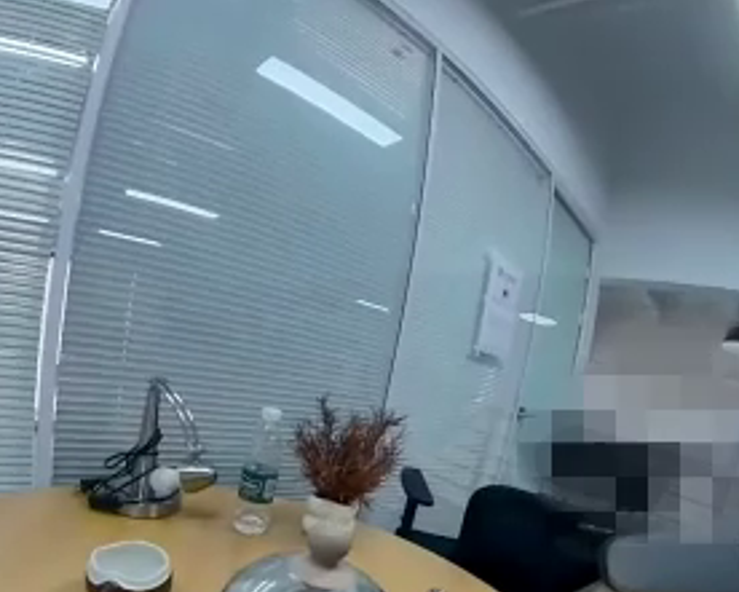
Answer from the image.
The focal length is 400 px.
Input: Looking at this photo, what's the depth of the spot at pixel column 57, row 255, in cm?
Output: 71.8 cm
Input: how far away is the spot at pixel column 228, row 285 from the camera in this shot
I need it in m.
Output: 1.007 m
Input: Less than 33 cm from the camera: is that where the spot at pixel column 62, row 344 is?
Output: no
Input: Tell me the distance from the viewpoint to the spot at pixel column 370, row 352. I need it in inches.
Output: 54.0 in
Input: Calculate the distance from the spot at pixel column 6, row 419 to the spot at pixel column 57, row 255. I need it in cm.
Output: 37.3 cm
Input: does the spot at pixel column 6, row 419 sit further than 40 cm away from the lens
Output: yes
